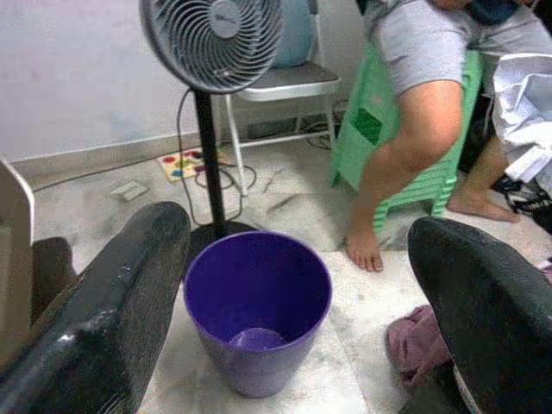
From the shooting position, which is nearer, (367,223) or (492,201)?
(367,223)

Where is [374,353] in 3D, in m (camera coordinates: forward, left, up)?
(0.868, -0.242, -0.360)

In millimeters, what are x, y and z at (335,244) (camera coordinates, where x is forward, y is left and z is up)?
(1139, -190, -117)

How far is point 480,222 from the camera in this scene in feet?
4.01

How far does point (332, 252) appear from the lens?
1.11m

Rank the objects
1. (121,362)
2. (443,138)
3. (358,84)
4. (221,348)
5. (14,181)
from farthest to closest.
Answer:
(358,84), (443,138), (221,348), (14,181), (121,362)

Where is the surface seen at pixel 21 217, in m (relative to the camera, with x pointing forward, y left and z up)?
(0.388, 0.284, -0.010)

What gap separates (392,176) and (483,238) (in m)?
0.82

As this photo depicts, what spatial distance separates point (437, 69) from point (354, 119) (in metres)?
0.44

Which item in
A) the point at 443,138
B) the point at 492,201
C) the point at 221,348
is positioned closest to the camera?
the point at 221,348

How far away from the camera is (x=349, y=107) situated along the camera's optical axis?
1176 millimetres

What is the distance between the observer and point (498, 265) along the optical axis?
6.9cm

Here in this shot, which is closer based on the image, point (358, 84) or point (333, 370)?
point (333, 370)

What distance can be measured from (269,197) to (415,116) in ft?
2.17

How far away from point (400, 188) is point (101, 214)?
0.97 metres

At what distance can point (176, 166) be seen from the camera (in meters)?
1.42

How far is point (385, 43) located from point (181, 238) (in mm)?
892

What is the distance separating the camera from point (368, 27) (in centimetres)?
92.5

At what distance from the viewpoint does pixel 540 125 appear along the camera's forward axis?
197 millimetres

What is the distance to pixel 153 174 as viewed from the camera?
1.39 meters

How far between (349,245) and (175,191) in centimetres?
67.1

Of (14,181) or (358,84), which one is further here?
(358,84)

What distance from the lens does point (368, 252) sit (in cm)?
107.4
